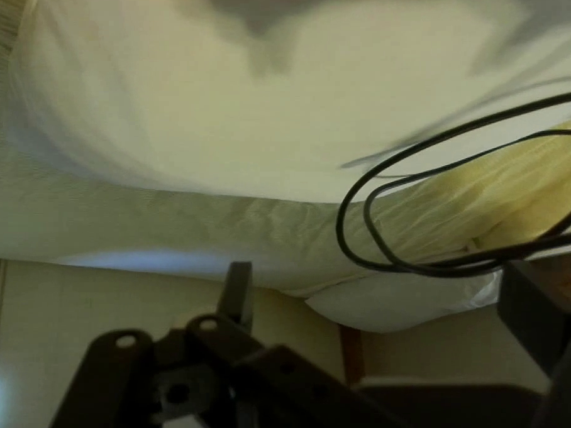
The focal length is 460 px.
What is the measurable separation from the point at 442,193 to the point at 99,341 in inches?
33.60

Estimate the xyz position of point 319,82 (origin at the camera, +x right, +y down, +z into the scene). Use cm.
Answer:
(1.6, -6.4, 22.5)

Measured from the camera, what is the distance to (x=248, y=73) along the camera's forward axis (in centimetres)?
21.9

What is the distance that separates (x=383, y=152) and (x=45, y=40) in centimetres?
20.4

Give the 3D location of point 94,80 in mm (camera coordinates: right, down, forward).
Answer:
(-101, -71, 246)

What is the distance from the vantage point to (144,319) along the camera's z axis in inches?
51.86

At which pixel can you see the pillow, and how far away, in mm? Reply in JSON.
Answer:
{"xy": [239, 129], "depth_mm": 267}

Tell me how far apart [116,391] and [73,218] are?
2.885 feet

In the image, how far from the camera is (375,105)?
0.245m

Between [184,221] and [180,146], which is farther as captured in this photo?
[184,221]

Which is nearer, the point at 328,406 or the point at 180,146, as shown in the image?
the point at 328,406

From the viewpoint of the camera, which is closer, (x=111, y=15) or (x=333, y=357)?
(x=111, y=15)

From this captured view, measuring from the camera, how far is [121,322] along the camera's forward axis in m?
1.277

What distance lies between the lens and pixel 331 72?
21.7 cm

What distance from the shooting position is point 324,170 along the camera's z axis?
13.02 inches

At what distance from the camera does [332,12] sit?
18.3 centimetres

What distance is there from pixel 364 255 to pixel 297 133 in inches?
39.26

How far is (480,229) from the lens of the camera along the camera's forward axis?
109.3 cm
